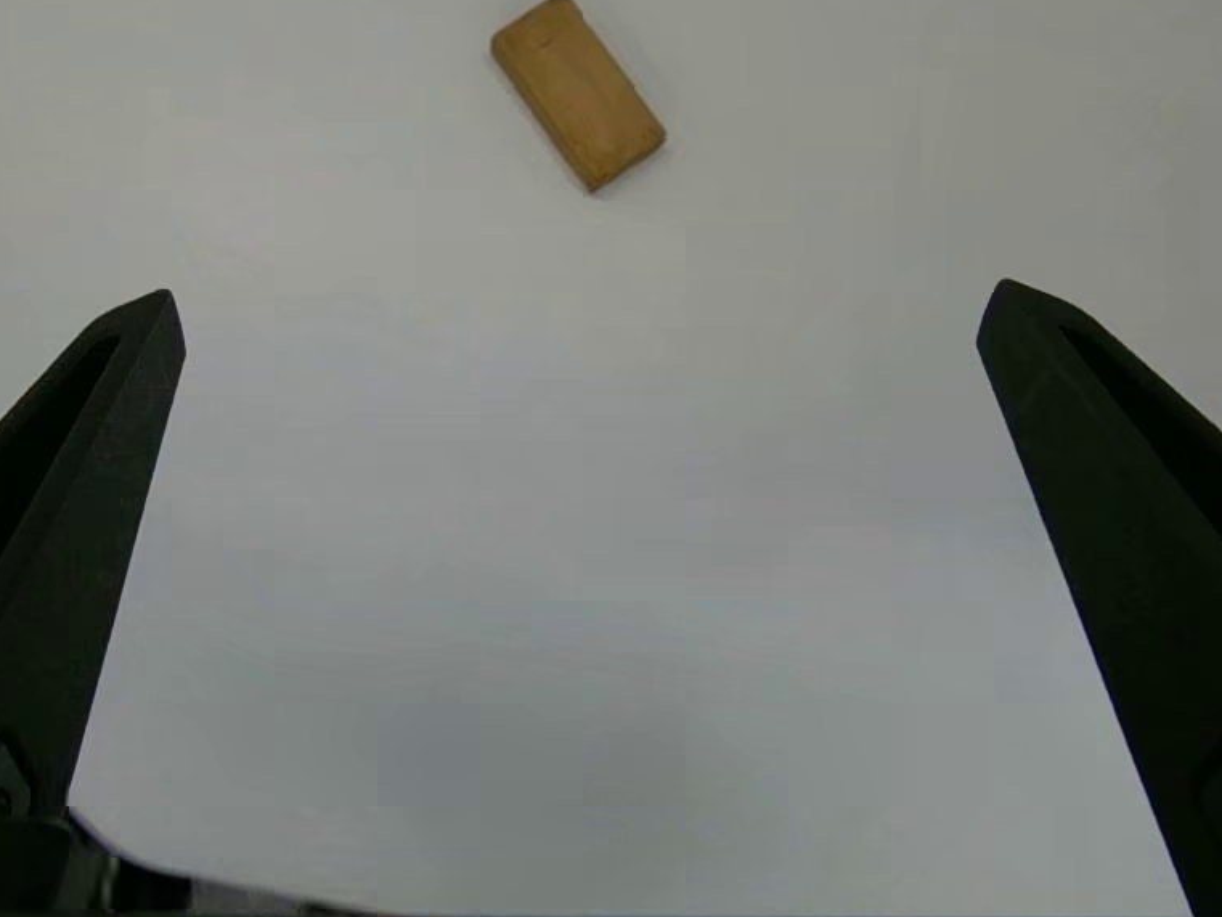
Hey, how wide's the light-tan wooden block at (577,89) (m)? Just the number.
Answer:
0.033
Tell me how far into the scene the light-tan wooden block at (577,89) sits, measured from the camera. I need it in m. Just the number.
Answer:
0.354
